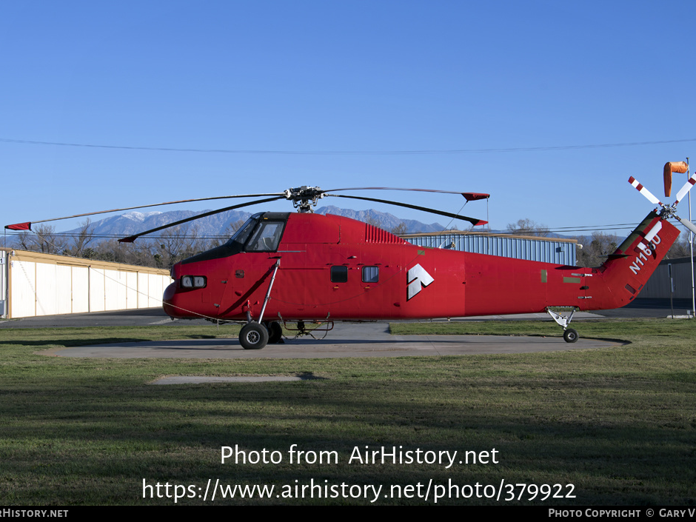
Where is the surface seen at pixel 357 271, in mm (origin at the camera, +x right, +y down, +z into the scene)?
(288, 298, 18029)

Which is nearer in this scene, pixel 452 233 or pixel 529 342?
pixel 529 342

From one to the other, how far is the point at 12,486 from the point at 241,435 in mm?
2293

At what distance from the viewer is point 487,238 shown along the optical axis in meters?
58.3

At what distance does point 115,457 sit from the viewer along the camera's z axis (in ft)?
19.3

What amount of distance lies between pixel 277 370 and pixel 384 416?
17.3 feet

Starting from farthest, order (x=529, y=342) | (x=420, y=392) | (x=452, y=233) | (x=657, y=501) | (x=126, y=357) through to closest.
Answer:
(x=452, y=233), (x=529, y=342), (x=126, y=357), (x=420, y=392), (x=657, y=501)

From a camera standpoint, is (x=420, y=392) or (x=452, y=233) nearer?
(x=420, y=392)

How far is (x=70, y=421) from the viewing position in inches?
300

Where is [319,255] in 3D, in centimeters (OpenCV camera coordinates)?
(-82, -15, 1805)

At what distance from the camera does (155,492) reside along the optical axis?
16.1 ft

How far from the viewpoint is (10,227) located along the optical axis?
1597 cm

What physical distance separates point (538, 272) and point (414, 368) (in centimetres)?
741

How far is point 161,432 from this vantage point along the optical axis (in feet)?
22.8

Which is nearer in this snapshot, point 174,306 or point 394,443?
point 394,443

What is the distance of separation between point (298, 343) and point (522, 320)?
15.8 metres

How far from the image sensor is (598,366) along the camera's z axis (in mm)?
12639

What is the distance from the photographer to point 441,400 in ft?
29.0

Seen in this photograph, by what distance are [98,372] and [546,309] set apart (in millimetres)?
12398

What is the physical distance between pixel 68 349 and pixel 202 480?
1508 centimetres

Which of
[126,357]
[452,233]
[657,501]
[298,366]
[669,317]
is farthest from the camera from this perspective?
[452,233]

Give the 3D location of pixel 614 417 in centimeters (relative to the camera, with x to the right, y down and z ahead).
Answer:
(319, 187, 746)

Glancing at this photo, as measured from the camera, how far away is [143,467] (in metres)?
5.52
